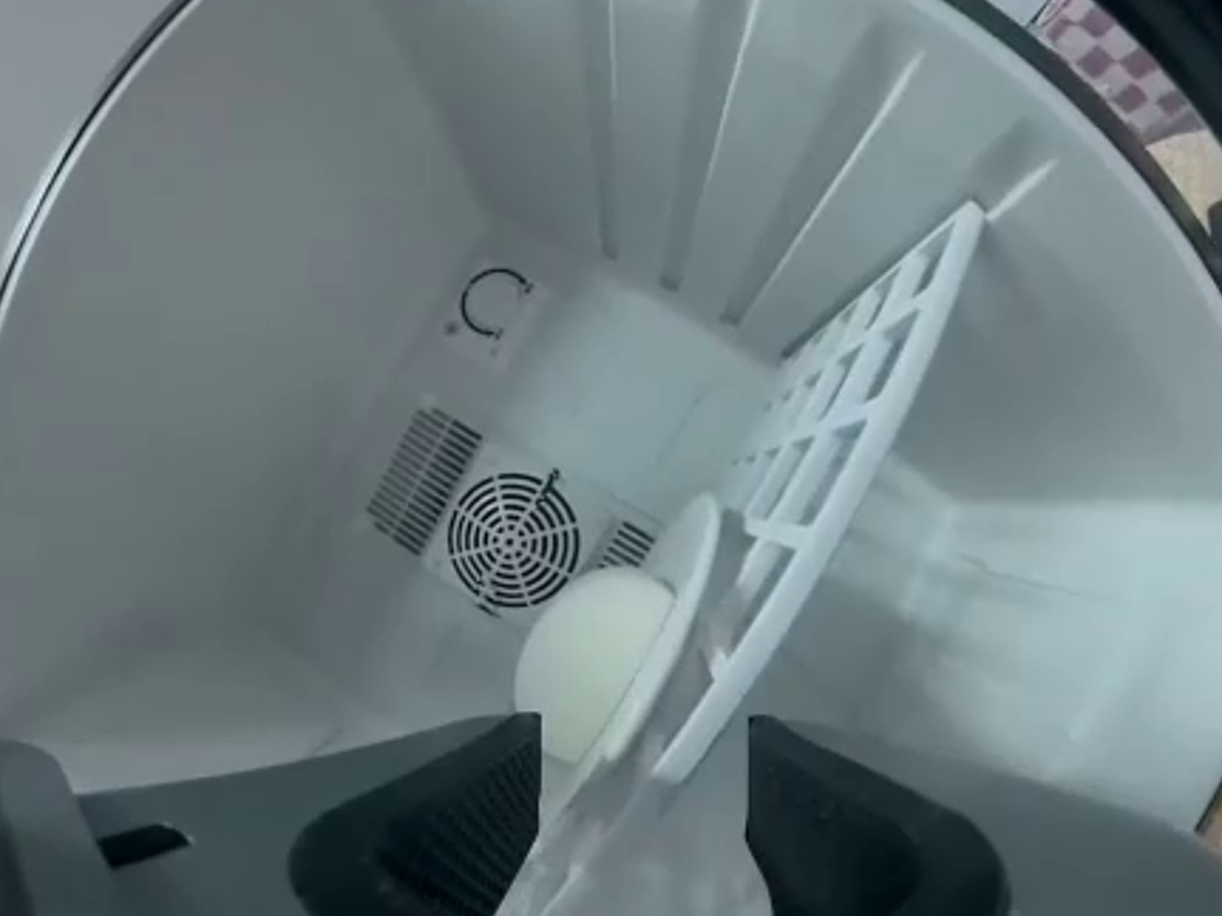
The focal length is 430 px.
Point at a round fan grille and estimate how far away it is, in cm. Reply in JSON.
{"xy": [508, 531], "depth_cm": 24.7}
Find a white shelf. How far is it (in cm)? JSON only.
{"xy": [871, 370], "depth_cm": 10.9}
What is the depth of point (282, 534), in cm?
23.2
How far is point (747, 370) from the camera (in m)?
0.249
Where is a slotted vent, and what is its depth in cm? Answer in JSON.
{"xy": [418, 477], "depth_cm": 25.5}
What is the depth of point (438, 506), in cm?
25.5
